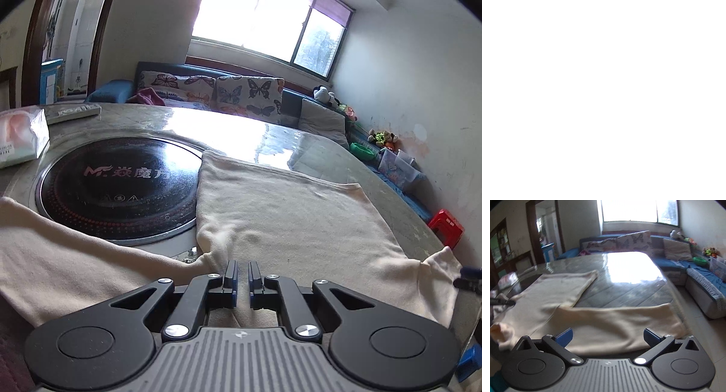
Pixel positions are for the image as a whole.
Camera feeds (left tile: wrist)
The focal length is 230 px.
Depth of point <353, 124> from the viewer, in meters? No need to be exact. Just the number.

2.18

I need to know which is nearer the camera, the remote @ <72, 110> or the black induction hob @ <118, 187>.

black induction hob

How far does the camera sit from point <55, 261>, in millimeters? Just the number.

124

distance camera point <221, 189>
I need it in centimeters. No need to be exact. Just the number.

26

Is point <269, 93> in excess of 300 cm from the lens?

No.

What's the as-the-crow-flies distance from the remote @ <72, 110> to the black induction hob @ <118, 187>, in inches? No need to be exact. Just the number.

11

